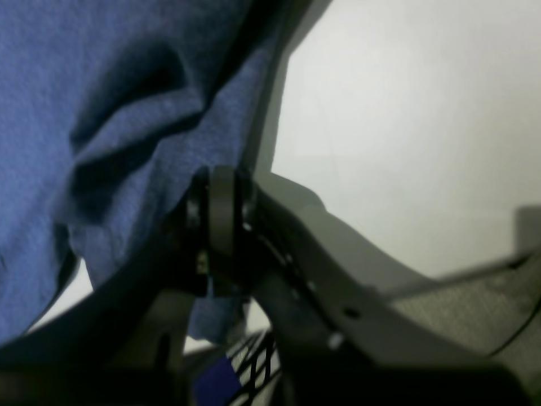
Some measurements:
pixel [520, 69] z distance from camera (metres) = 0.078
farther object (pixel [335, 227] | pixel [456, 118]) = pixel [335, 227]
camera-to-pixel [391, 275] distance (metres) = 0.103
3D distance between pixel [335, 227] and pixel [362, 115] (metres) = 0.037
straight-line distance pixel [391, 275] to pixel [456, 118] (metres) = 0.050
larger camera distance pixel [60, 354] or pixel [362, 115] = pixel [362, 115]
